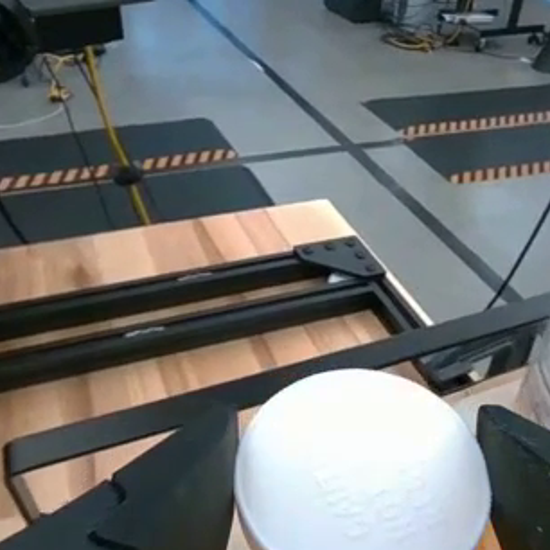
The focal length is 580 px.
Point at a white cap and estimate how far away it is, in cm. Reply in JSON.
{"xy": [362, 475], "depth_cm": 9.8}
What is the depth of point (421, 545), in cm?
9.2
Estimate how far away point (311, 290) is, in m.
0.474
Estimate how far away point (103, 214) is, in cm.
217.0
